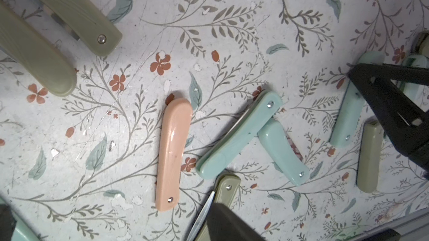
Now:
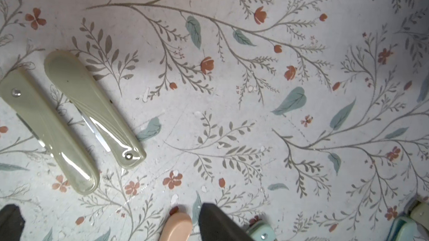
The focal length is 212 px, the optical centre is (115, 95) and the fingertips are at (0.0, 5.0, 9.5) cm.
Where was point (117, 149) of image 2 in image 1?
[87, 35]
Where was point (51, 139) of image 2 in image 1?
[6, 38]
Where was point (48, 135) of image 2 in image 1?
[1, 34]
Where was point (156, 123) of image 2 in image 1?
out of view
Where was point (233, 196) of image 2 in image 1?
[230, 70]
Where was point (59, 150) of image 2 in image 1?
[20, 51]
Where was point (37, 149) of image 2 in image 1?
out of view
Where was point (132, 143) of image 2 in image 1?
[102, 23]
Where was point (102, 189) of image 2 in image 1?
[84, 91]
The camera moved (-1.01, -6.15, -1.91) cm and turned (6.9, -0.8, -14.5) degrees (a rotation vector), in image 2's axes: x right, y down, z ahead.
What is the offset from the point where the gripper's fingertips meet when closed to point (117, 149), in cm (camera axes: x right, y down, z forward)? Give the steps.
In image 1: (87, 35)
Lens distortion: small, but non-square pixels can throw off triangulation
Depth ~ 16.0 cm
Right of the camera ~ 0.1 cm
Down from the camera ~ 3.8 cm
From the fingertips = (right, down, depth) - fingertips = (0.1, 3.8, 16.0) - (0.0, 5.0, 9.5) = (0.1, -1.2, 6.5) cm
If I closed now, would that point be between the fingertips? no
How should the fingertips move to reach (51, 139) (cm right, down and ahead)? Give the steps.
In image 1: (6, 38)
Lens distortion: small
Without the rotation = (6, 38) rotated by (-6.9, 0.8, 14.5) degrees = (27, 41)
Parallax in y = 41 - 139 = -98 px
Pixels from centre = 41 - 95 = -54 px
Depth = (focal length * move down - pixels from centre * move ahead) / parallax = (212 * (-6.15) - (-54) * (-1.91)) / (-98) = (-1303.8 - 103.14) / (-98) = -1406.94 / (-98) = 14.4 cm
Right of the camera ~ -4.3 cm
Down from the camera ~ 2.8 cm
From the fingertips = (right, down, depth) - fingertips = (-4.3, 2.8, 14.4) - (0.0, 5.0, 9.5) = (-4.3, -2.2, 4.9) cm
If I closed now, would that point be between the fingertips? no
